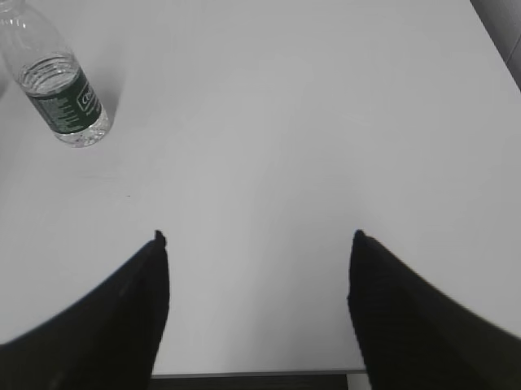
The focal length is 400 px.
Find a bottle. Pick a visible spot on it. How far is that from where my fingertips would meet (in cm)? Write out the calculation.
Where the fingertips would meet: pixel (258, 263), depth ≈ 12.1 cm
Bottle: pixel (64, 94), depth ≈ 39.6 cm
Forward = object depth - fingertip depth = 39.6 - 12.1 = 27.5 cm
Right of the fingertips ≈ -19.3 cm
Down from the fingertips ≈ -11.0 cm
Straight-line distance = √(forward² + right² + down²) = √(27.5² + (-19.3)² + (-11.0)²) = 35.4 cm
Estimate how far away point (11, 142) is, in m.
0.47
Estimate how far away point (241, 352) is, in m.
0.33
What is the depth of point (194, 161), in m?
0.44
